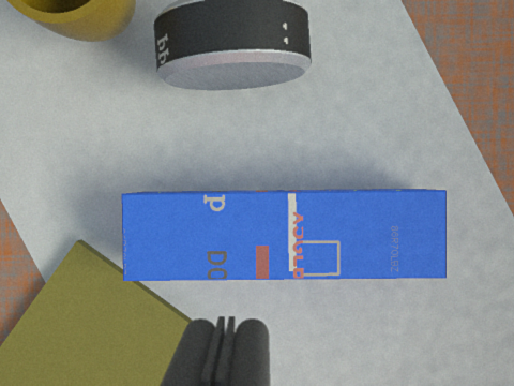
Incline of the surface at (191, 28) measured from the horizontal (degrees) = 26
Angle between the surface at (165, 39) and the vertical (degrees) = 38
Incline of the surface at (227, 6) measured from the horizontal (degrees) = 1
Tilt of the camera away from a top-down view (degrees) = 2
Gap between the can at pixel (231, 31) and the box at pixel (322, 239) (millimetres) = 61
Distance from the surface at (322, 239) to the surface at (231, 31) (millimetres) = 117
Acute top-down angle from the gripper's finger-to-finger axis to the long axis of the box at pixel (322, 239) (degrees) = 0
